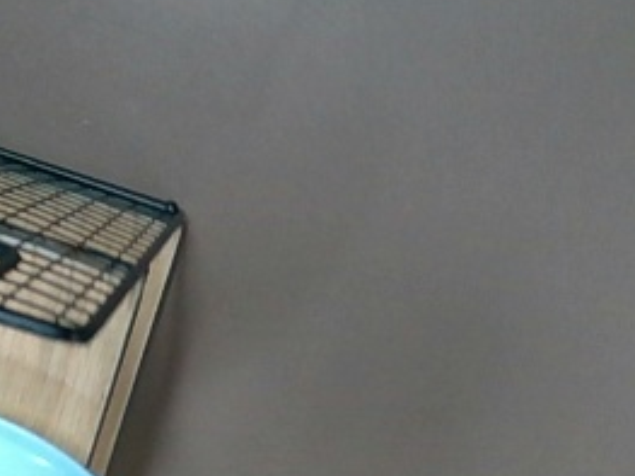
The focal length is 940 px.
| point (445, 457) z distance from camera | 47.9 centimeters |
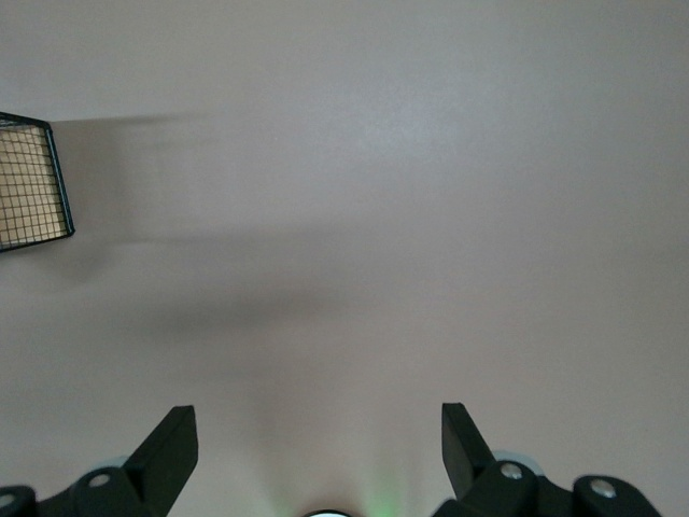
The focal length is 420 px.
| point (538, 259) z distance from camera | 62.5 centimeters |
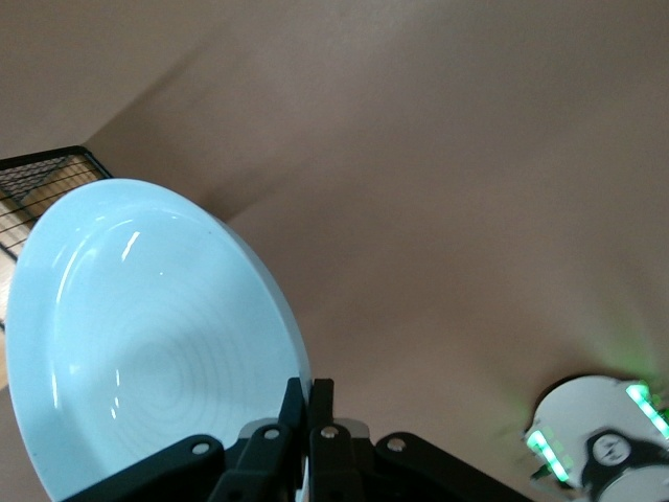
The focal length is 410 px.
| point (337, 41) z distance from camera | 43.7 centimeters |
